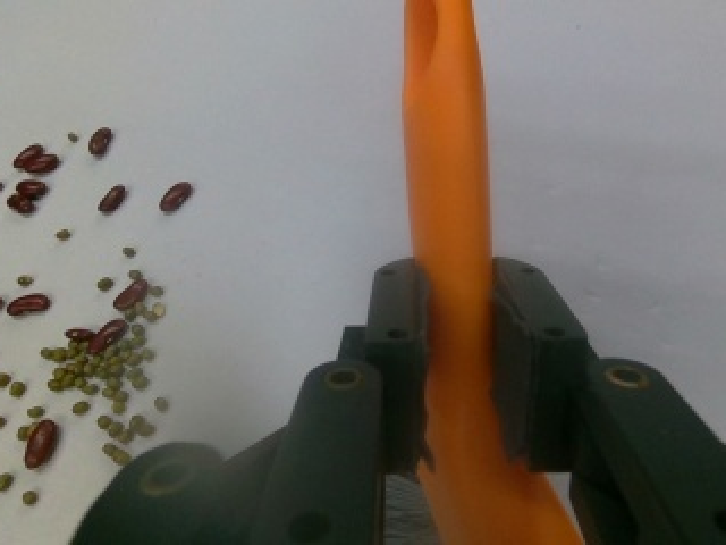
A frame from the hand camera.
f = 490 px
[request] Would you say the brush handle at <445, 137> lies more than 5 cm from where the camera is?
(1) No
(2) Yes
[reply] (2)
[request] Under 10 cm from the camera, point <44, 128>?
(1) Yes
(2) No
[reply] (2)
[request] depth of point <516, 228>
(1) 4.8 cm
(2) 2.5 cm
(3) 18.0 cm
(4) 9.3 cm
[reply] (3)
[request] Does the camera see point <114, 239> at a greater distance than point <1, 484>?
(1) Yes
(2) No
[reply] (1)
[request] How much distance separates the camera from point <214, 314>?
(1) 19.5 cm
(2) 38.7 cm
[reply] (1)
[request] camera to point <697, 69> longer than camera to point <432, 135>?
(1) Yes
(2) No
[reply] (1)
